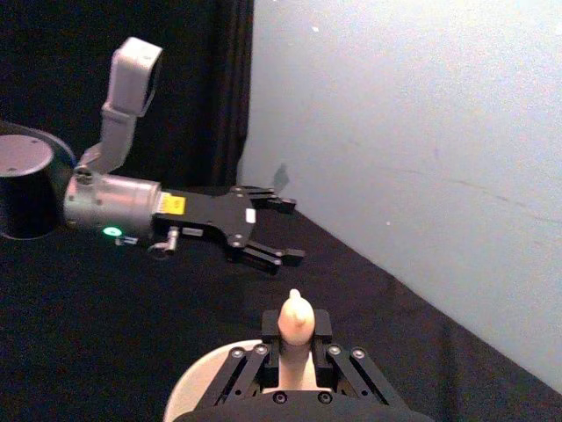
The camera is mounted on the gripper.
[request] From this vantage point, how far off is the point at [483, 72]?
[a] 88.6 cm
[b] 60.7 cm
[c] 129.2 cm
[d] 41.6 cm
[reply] [d]
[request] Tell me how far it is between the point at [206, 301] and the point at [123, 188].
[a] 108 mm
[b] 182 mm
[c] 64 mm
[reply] [b]
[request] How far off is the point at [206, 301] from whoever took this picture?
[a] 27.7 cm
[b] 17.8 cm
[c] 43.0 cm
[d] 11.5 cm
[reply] [c]
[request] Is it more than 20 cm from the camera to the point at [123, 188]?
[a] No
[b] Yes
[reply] [b]
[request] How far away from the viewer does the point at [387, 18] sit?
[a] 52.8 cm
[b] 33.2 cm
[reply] [a]
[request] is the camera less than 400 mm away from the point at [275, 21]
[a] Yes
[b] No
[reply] [b]
